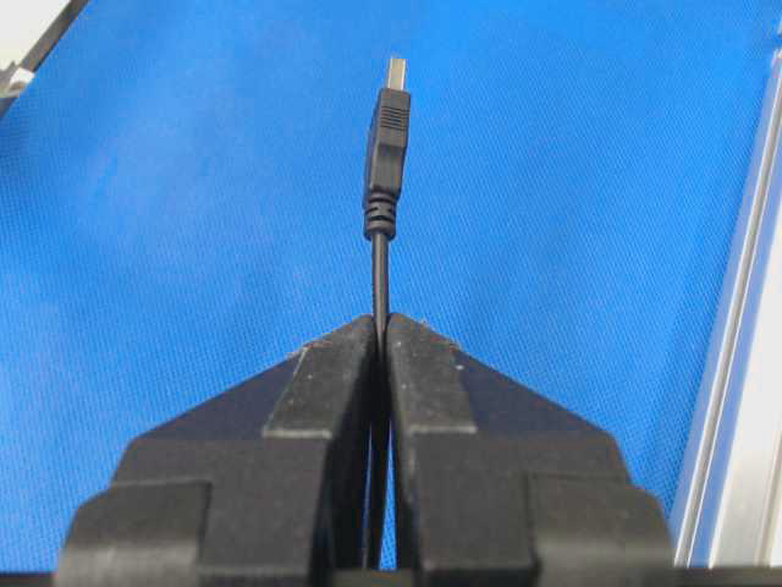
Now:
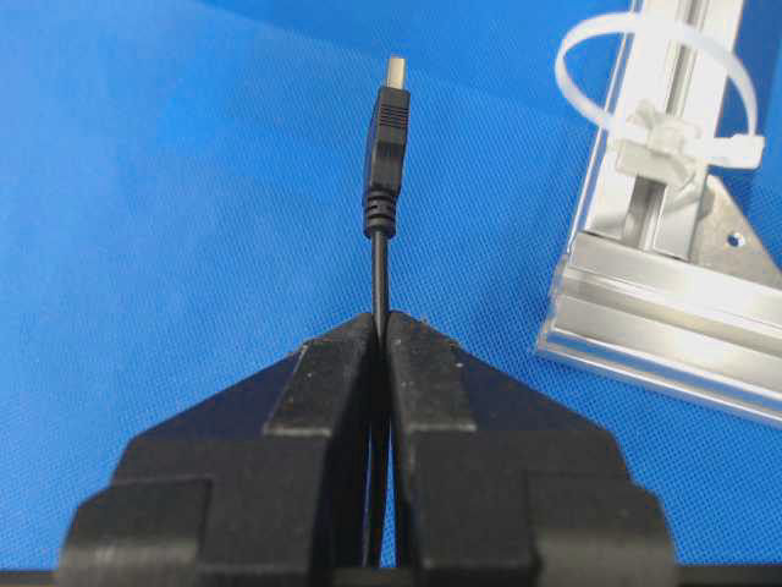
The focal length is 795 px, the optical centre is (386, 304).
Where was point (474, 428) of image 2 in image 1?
on the gripper
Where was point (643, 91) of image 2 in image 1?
out of view
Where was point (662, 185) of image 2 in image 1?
out of view
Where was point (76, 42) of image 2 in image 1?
out of view
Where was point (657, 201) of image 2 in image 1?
out of view
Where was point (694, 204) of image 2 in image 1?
out of view
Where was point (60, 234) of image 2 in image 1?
out of view
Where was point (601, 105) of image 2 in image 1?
out of view
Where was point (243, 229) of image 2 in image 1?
out of view
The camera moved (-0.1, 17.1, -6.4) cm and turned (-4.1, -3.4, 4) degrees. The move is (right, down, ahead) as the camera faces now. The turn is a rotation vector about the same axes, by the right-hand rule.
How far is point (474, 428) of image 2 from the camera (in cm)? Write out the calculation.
In image 1: it moves with the camera, so can't triangulate
Estimated depth ≈ 8.6 cm
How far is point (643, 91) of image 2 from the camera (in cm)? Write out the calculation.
In image 1: out of view, so can't triangulate
Estimated depth ≈ 22.6 cm
